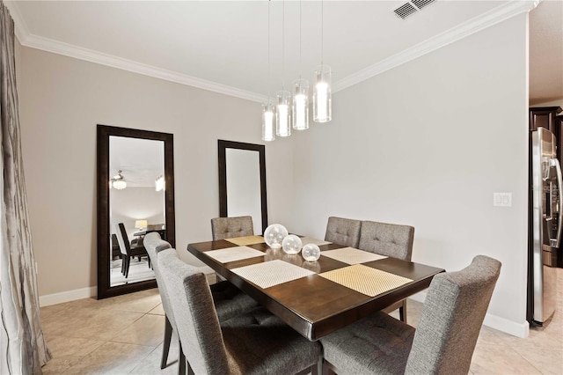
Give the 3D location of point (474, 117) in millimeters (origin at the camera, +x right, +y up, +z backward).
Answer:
(1757, 636, -2324)

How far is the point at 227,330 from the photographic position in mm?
1295

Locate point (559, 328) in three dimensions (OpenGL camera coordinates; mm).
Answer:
(2358, -1199, -2170)

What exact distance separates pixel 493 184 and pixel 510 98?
0.72m

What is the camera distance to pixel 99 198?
283 centimetres

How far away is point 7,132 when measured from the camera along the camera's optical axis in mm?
1567

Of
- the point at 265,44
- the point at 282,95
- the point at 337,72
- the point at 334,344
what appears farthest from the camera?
the point at 337,72

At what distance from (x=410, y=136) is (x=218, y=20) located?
2241mm

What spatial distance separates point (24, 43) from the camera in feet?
8.17

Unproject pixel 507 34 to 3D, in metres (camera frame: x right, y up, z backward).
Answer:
(1.89, 1.28, -2.14)

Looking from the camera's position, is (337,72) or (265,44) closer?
(265,44)

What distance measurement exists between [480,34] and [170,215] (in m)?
3.74

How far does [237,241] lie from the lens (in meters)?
2.26

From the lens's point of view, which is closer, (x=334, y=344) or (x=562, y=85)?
(x=334, y=344)

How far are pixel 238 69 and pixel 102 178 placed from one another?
6.66 ft

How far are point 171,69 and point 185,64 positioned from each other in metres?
0.26

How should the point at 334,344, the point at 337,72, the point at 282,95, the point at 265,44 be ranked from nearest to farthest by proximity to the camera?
the point at 334,344
the point at 282,95
the point at 265,44
the point at 337,72

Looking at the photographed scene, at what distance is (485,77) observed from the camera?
2.26 meters

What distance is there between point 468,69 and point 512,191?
1.16 metres

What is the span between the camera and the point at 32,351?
1.57 m

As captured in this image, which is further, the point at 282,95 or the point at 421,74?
the point at 421,74

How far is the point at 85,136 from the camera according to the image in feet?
9.18

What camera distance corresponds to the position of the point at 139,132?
121 inches
